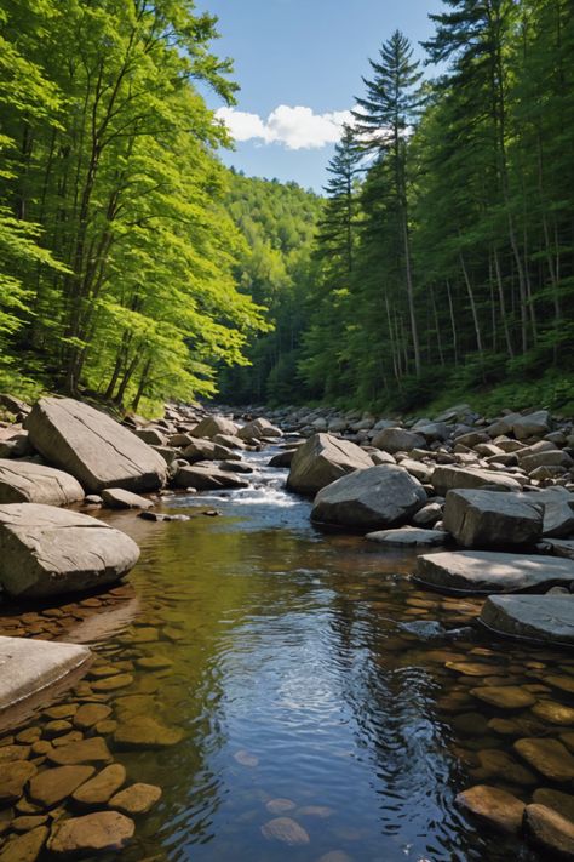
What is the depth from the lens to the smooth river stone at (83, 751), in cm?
250.2
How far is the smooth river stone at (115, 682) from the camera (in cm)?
319.5
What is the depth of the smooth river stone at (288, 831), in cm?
208.6
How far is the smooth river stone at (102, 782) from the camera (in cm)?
226.6
